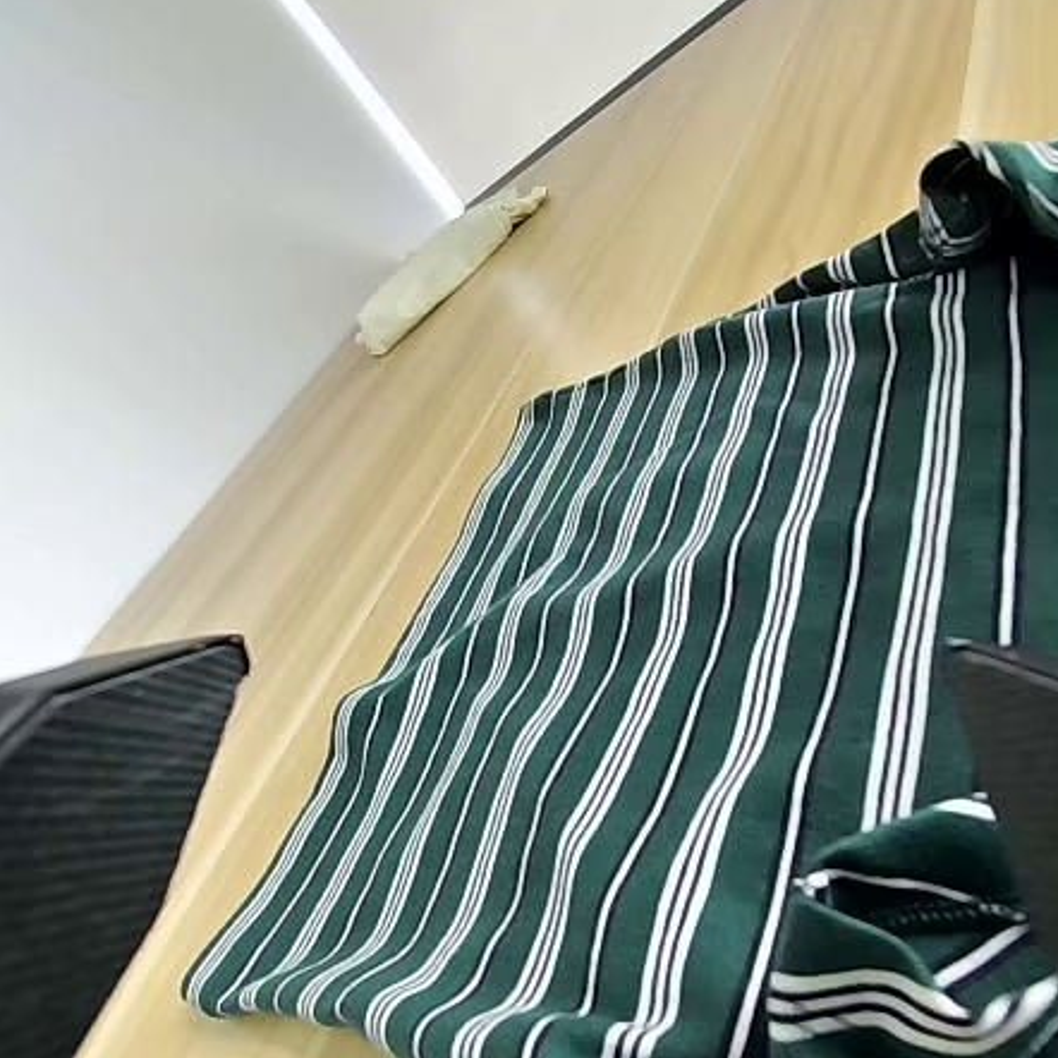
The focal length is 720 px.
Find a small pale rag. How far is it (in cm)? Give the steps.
Location: (446, 259)
Edges: (360, 341), (518, 192)
Apparent size = sqrt((518 - 360)^2 + (341 - 192)^2) = 217 px
True size: about 20.3 cm
Distance = focal length * true size / apparent size = 720 * 20.3 / 217 = 67.4 cm
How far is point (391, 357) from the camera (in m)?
0.648
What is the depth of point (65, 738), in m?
0.061
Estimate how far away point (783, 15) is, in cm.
57.2
